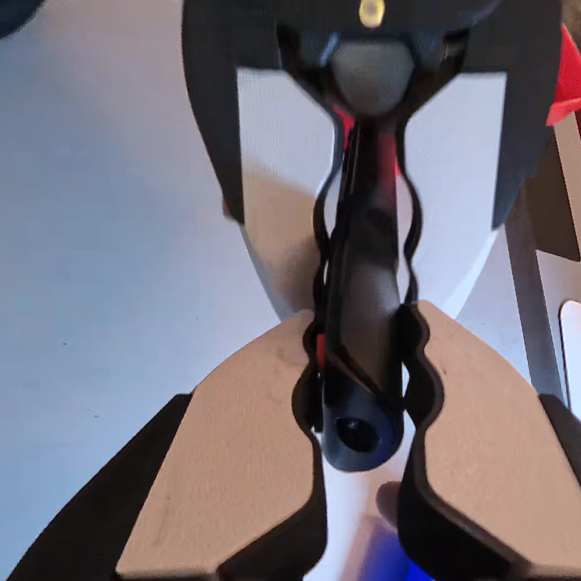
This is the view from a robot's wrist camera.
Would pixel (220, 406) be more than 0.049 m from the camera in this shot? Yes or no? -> Yes
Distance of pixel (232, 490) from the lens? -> 0.073 m
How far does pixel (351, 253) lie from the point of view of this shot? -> 0.126 m
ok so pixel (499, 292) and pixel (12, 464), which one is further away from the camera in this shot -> Pixel (499, 292)
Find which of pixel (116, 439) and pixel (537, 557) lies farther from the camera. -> Pixel (116, 439)
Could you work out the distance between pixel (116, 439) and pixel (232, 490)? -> 0.225 m
